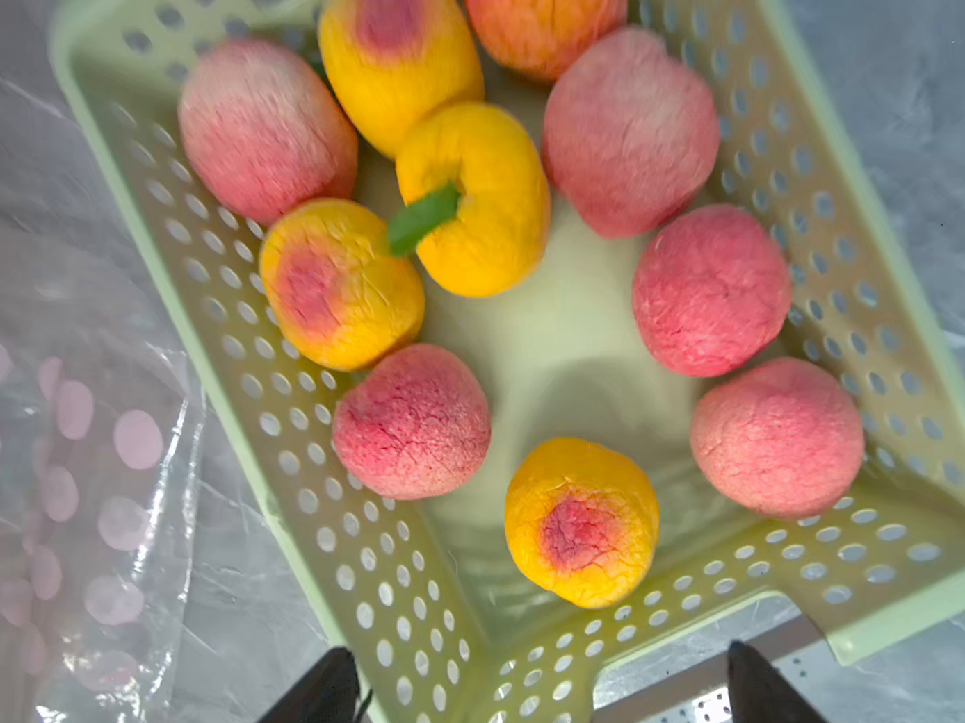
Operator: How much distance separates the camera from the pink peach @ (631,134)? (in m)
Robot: 0.163 metres
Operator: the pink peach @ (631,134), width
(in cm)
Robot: 6.4 centimetres
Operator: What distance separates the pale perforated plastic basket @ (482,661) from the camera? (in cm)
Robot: 22.4 centimetres
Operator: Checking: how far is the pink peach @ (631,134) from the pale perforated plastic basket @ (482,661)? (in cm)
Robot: 21.9 centimetres
